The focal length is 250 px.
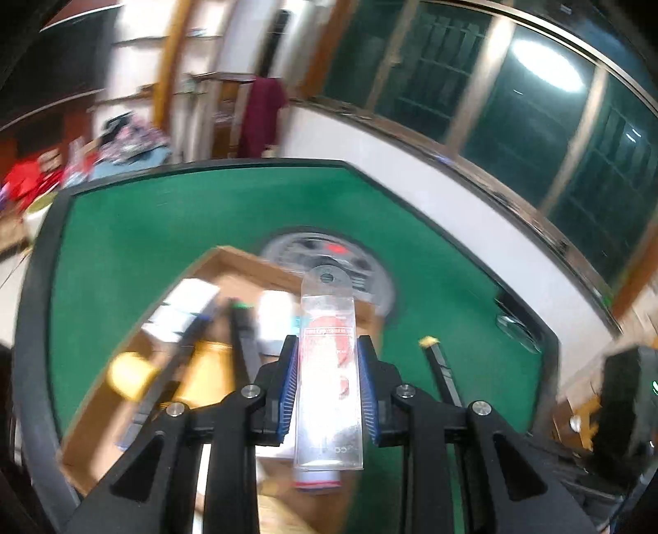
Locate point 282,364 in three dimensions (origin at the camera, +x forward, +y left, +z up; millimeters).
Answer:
(93, 18, -35)

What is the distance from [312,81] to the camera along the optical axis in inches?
63.08

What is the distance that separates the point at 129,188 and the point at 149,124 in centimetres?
138.5

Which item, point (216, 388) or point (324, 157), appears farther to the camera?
point (324, 157)

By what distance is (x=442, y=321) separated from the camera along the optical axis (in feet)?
1.198

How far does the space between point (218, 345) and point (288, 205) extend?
0.352 meters

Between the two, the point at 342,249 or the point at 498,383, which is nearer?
the point at 498,383

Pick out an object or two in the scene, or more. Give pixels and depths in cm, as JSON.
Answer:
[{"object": "open cardboard box", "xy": [230, 263], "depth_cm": 28.8}]

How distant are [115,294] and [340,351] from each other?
11.10 inches

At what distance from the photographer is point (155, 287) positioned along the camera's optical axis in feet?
0.825

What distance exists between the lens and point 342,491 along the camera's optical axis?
0.476 feet

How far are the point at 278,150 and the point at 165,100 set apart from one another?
45.39 inches

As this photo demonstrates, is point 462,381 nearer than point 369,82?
Yes

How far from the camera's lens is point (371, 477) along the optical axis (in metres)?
0.174

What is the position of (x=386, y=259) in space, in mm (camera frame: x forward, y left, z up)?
(446, -105, 29)

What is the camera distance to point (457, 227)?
1205 mm

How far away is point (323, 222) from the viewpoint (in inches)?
18.70

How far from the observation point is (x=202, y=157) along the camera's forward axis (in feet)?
3.546
